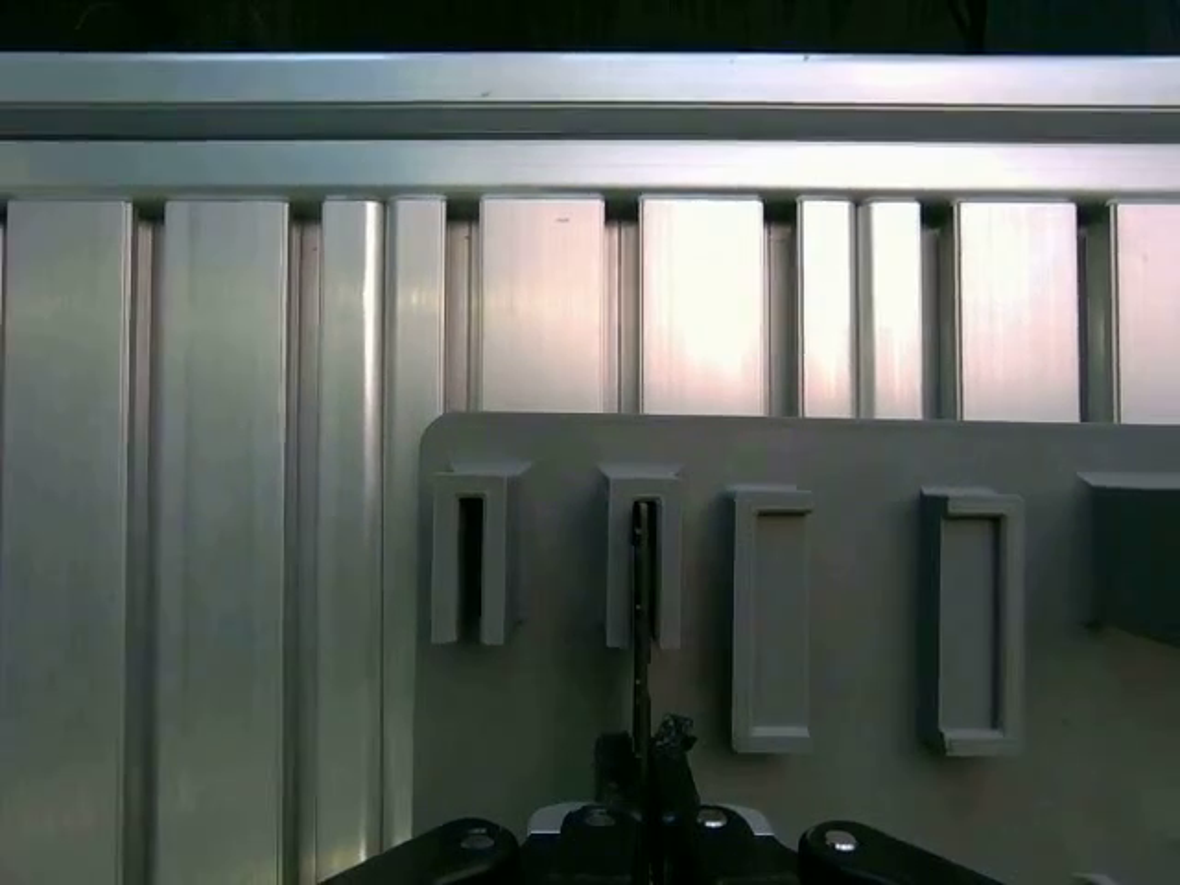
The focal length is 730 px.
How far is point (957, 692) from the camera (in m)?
0.163
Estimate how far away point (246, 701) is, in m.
0.177
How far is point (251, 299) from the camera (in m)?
0.180
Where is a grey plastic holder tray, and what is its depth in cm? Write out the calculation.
Position in the image: (882, 589)
Opposite edges: (794, 830), (803, 420)
Apparent span = √((803 - 794)² + (830 - 420)²) = 410 px
Physical span ≈ 9.7 cm
Depth = focal length × physical span / apparent span = 730 × 9.7 / 410 = 17.3 cm
